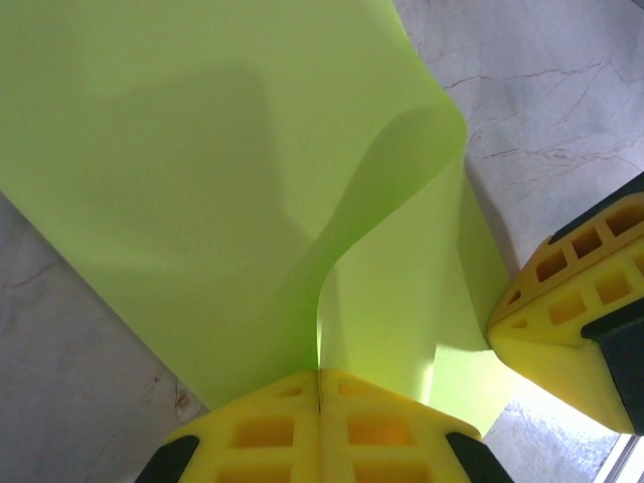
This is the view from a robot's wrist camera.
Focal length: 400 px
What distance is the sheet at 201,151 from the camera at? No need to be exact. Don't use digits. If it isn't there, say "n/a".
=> three inches
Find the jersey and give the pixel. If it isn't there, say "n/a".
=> n/a
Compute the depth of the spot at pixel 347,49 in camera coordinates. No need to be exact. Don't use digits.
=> four inches
